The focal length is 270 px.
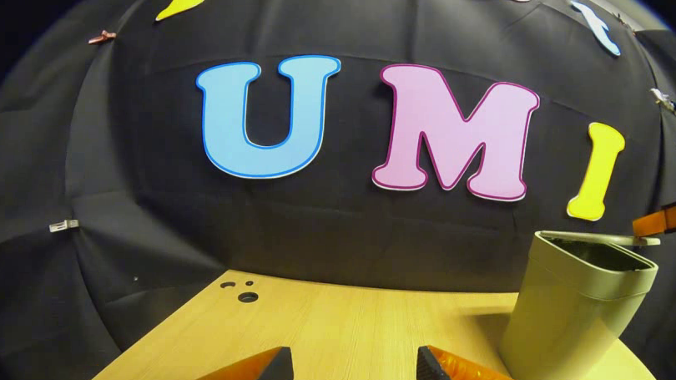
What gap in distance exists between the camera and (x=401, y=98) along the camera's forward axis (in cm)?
52.6

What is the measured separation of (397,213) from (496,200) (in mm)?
233

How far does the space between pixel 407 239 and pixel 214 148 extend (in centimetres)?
51.5

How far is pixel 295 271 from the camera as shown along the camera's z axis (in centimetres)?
66.7

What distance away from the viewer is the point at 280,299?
0.600 m

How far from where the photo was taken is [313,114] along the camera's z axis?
1.803 ft

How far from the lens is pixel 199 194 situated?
621mm

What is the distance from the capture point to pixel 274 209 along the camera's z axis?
0.616 meters

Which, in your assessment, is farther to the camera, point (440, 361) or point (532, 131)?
point (532, 131)

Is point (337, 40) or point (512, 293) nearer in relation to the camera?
point (337, 40)

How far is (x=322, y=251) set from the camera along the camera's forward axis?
0.638m

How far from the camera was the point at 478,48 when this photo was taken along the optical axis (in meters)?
0.469

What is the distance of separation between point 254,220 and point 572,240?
2.292ft

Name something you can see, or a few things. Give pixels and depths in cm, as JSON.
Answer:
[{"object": "wooden table", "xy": [352, 325], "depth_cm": 50.6}, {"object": "pale green bin", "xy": [560, 316], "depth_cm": 24.1}]

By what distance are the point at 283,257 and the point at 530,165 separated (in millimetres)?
654

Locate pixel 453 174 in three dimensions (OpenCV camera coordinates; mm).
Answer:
(247, -44, 539)

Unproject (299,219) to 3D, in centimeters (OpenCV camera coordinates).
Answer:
(-9.1, 7.6, 61.7)

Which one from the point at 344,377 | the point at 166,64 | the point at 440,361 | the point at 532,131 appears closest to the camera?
the point at 440,361
